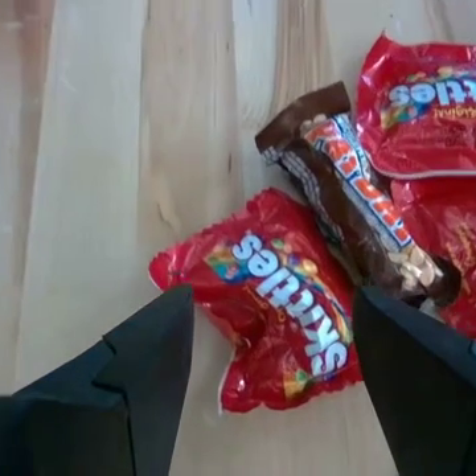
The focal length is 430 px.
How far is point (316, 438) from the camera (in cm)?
14.4
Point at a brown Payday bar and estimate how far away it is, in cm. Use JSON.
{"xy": [307, 140], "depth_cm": 15.9}
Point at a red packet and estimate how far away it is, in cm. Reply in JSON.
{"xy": [258, 265], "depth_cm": 14.2}
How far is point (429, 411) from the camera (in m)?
0.074
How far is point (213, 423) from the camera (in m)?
0.146
